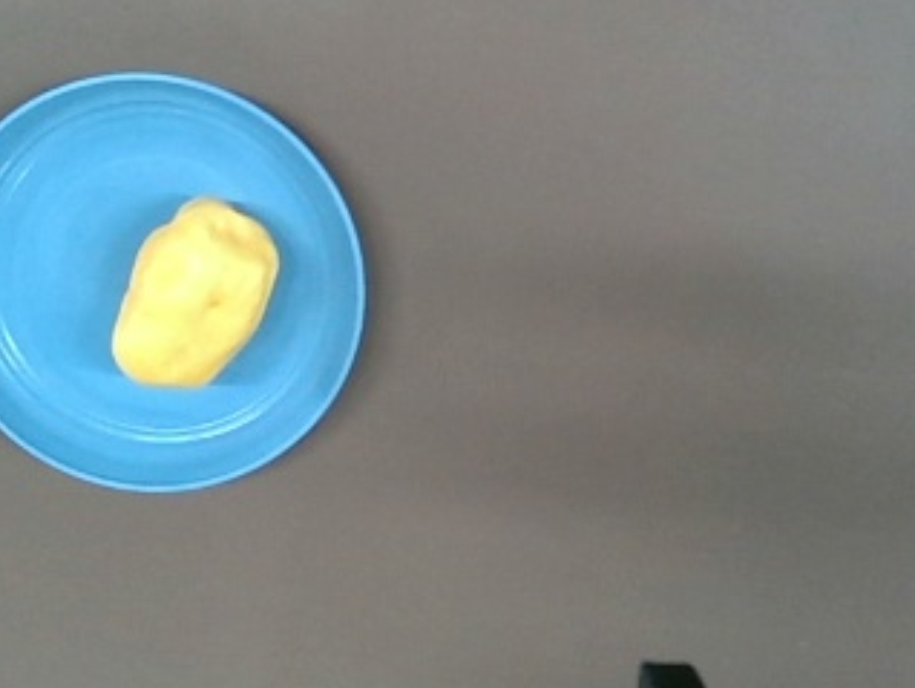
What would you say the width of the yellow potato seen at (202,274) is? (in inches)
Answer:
approximately 2.3 in
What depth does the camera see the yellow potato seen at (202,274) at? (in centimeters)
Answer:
approximately 47.8 cm
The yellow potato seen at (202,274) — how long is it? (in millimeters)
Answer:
approximately 83 mm
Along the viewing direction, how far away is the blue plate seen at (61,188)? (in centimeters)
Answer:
approximately 51.6 cm
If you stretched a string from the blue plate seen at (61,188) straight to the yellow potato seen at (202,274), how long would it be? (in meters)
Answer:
approximately 0.091 m
